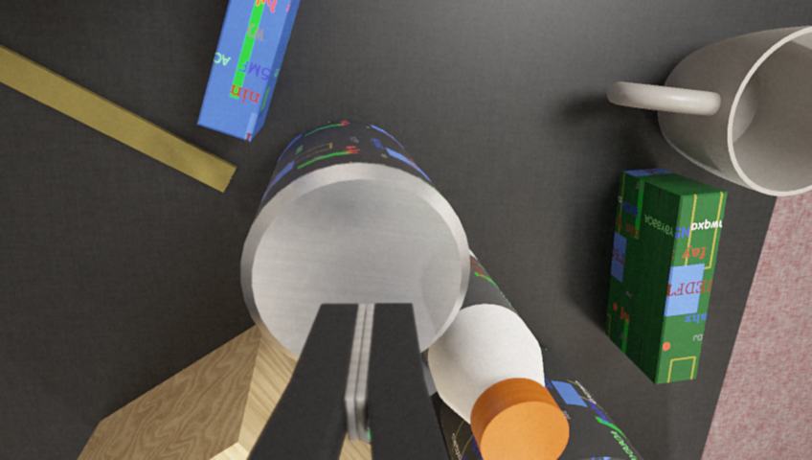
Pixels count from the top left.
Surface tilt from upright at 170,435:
0°
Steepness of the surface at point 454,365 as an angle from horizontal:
71°
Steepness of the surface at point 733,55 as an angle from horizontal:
87°
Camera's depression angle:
69°
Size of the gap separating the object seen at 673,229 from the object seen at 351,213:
11.4cm
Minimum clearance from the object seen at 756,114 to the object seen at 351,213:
9.3cm
